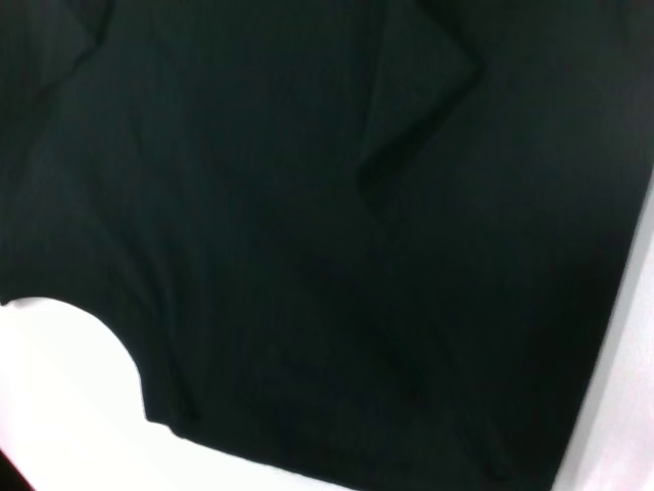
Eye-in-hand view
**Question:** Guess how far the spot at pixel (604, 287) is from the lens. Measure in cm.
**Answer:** 21 cm

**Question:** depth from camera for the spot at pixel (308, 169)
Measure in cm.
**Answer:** 28 cm

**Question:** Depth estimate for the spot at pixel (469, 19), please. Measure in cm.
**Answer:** 25 cm

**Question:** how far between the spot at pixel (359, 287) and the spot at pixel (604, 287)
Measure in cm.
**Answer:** 9 cm

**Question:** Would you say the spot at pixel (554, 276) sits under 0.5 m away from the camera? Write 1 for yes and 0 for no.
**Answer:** 1

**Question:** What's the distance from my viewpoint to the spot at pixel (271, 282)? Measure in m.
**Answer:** 0.29 m

